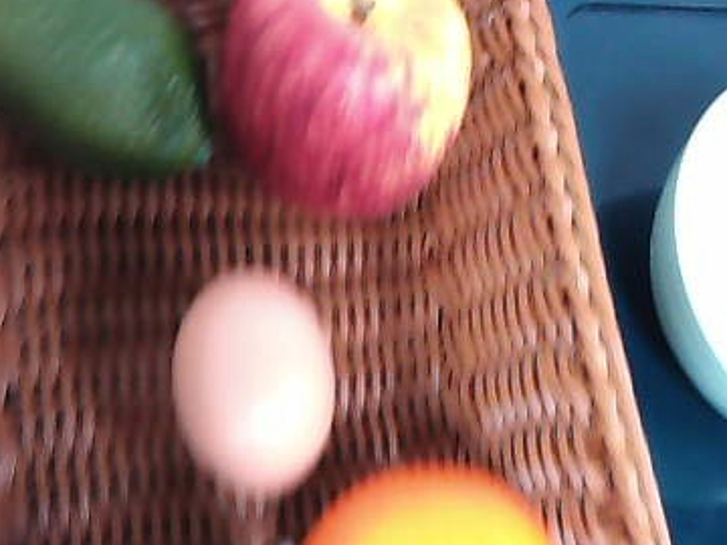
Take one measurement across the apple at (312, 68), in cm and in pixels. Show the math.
True size ≈ 6.6 cm
Opposite edges: (222, 44), (462, 108)
Apparent size = sqrt((462 - 222)^2 + (108 - 44)^2) = 248 px
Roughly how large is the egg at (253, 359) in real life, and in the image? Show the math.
True size ≈ 6.1 cm
Opposite edges: (253, 271), (253, 495)
Apparent size = 495 - 271 = 224 px
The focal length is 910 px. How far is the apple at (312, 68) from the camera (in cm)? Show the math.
Depth = focal length * true size / apparent size = 910 * 6.6 / 248 = 24.2 cm
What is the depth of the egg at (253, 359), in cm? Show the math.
Depth = focal length * true size / apparent size = 910 * 6.1 / 224 = 24.8 cm
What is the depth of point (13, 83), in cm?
23.6
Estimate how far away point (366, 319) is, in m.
0.298
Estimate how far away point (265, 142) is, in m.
0.251
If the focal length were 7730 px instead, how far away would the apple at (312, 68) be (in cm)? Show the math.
Depth = focal length * true size / apparent size = 7730 * 6.6 / 248 = 205.7 cm
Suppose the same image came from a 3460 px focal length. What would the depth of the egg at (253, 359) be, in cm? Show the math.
Depth = focal length * true size / apparent size = 3460 * 6.1 / 224 = 94.2 cm
